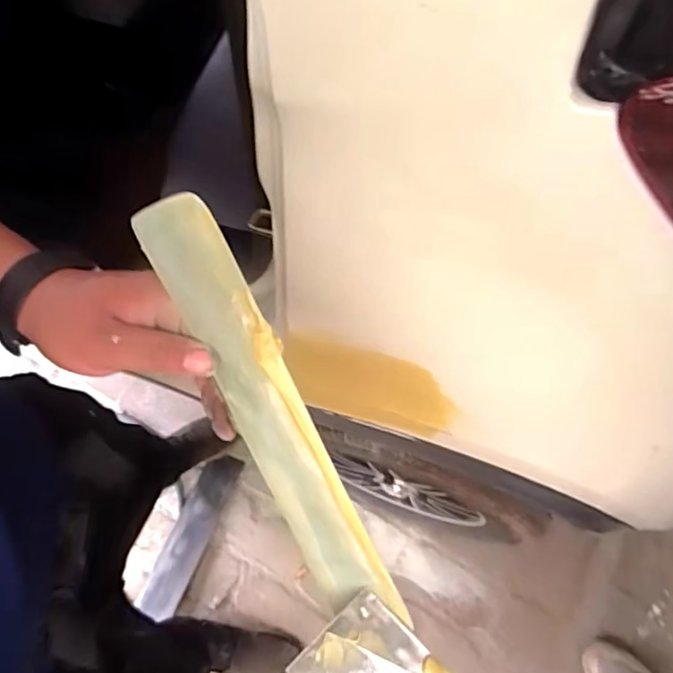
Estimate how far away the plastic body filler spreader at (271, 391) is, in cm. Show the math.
Opposite edges: (187, 191), (411, 628)
Real span ≈ 30.2 cm
Apparent span = √((411 − 187)² + (628 − 191)²) = 491 px
Focal length ≈ 580 px
Distance = focal length × real span ÷ apparent span = 580 × 30.2 ÷ 491 = 35.7 cm
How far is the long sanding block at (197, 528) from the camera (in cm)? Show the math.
Opposite edges: (226, 455), (152, 619)
Real span ≈ 42.5 cm
Apparent span = √((226 − 152)² + (619 − 455)²) = 180 px
Distance = focal length × real span ÷ apparent span = 580 × 42.5 ÷ 180 = 136.9 cm
